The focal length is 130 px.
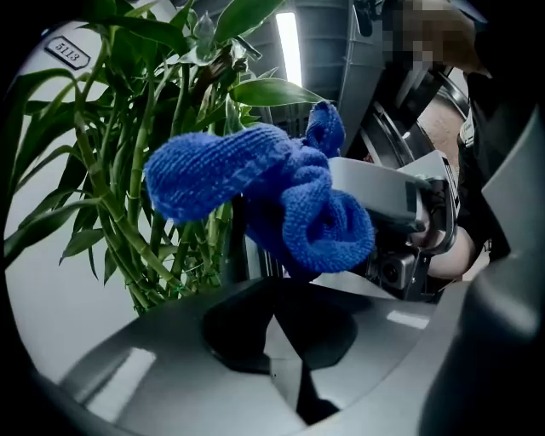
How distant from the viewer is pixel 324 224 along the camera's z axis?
0.062m

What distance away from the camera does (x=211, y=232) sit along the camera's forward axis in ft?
0.774

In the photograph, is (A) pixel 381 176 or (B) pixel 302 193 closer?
(B) pixel 302 193

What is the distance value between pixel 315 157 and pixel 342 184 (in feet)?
0.105

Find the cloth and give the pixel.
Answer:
(272, 201)

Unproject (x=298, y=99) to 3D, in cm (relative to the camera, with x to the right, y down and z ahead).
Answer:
(4.6, -20.7, 17.9)

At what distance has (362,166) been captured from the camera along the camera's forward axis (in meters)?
0.077

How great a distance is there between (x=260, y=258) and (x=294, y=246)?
6.826 feet

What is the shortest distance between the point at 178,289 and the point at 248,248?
150.3 cm

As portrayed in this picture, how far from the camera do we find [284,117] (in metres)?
2.067

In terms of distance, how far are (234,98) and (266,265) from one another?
7.200 ft

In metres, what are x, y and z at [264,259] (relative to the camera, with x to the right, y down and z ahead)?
(-0.133, 0.722, 2.060)

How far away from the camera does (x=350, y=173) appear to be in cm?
7.9

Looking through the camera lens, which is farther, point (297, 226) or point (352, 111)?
point (352, 111)

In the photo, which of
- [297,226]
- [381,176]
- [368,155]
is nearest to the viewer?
[297,226]

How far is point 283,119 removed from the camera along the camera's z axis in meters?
2.124

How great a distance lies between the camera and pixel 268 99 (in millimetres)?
199

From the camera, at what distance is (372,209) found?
0.077m
